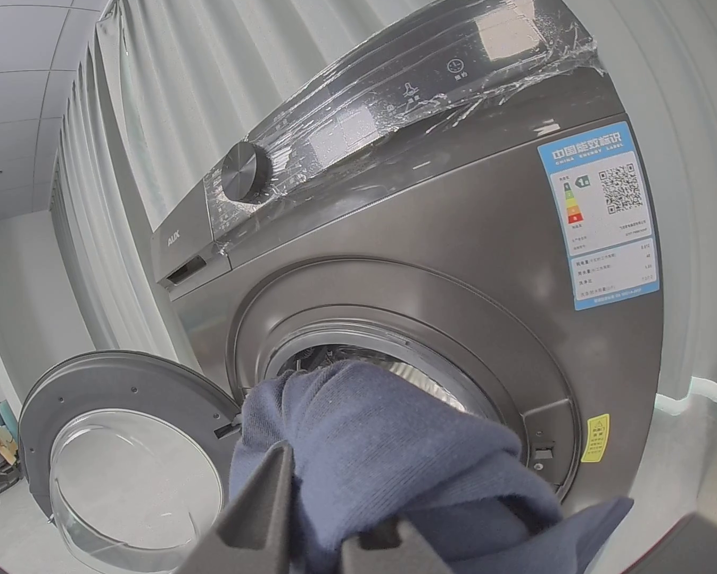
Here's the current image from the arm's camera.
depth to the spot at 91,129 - 107.7 cm
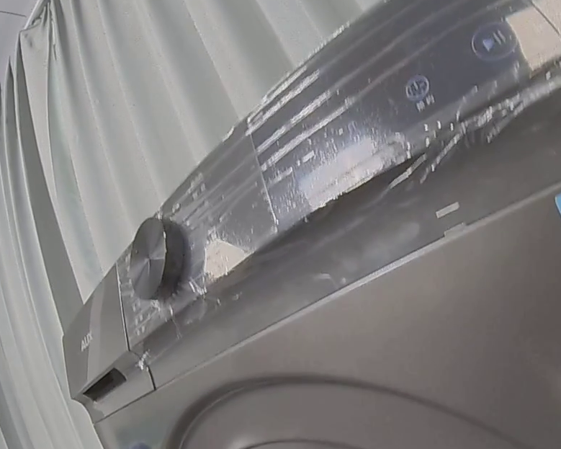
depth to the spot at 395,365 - 16.4 cm
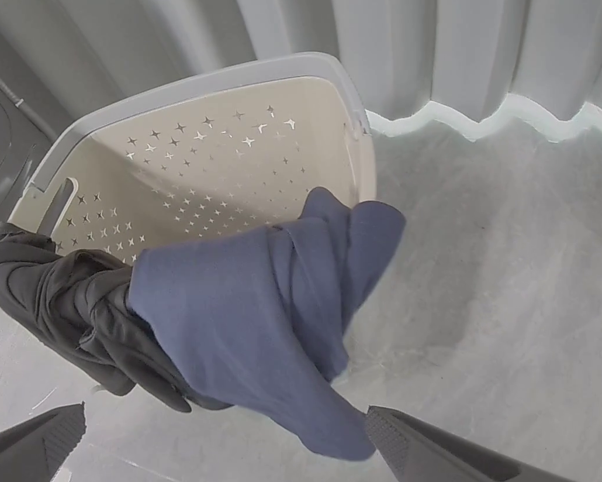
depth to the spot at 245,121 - 35.2 cm
